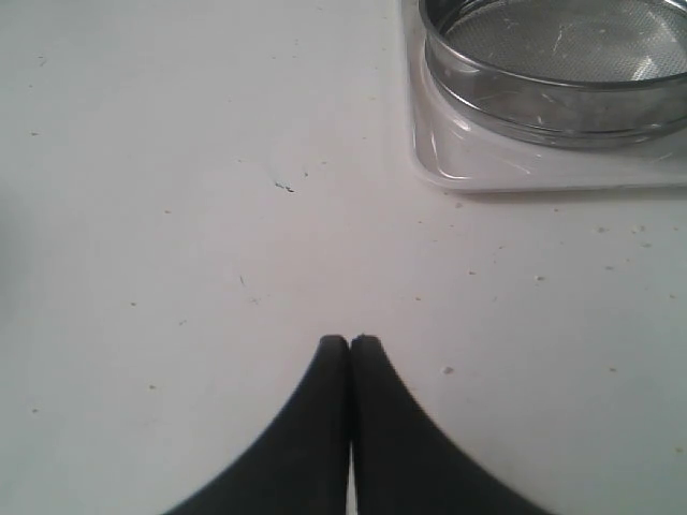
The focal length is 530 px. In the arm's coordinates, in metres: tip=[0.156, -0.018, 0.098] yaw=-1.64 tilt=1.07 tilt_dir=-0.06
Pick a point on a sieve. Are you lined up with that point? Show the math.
Sieve: at (561, 93)
Where the gripper would land if lowered straight down: (349, 501)
Gap right in the picture ≈ 0.114 m
Gap up in the picture ≈ 0.185 m
Picture right, in the arm's axes = (cos(yaw), sin(yaw)) = (cos(-1.64), sin(-1.64)) = (-0.069, -0.998)
Picture up, in the arm's axes = (-sin(yaw), cos(yaw)) = (0.998, -0.069)
Move = gap right * picture right + gap up * picture up = 0.114 * (-0.069, -0.998) + 0.185 * (0.998, -0.069) = (0.177, -0.127) m
Target = tip + move = (0.156, -0.018) + (0.177, -0.127) = (0.333, -0.145) m
Length of the move = sqrt(0.177^2 + (-0.127)^2) = 0.218 m
Lined up (within 0.02 m)? 0.218 >= 0.02, so no
